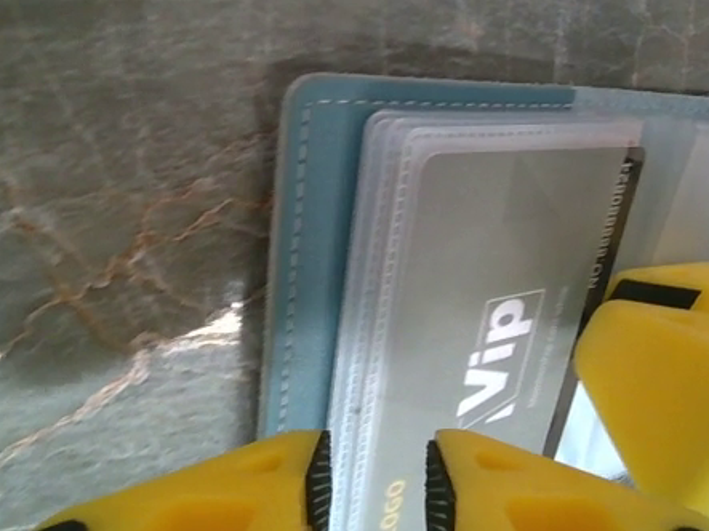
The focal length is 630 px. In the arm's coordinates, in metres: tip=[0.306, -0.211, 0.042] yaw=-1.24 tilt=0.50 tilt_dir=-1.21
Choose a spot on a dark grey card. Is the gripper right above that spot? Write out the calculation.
Dark grey card: pixel (503, 227)
Spot straight below the gripper: (321, 380)
Error right in the picture ≈ 0.034 m
Error up in the picture ≈ 0.023 m
Picture right, in the arm's axes = (cos(yaw), sin(yaw)) = (cos(-1.24), sin(-1.24)) = (0.325, -0.946)
Picture up, in the arm's axes = (-sin(yaw), cos(yaw)) = (0.946, 0.325)
Move = error right × picture right + error up × picture up = 0.034 × (0.325, -0.946) + 0.023 × (0.946, 0.325) = (0.033, -0.025) m
New position = tip + move = (0.306, -0.211) + (0.033, -0.025) = (0.339, -0.236) m
Length of the move = √(0.033² + (-0.025)²) = 0.041 m
Lined up (within 0.02 m)? 0.041 ≥ 0.02, so no
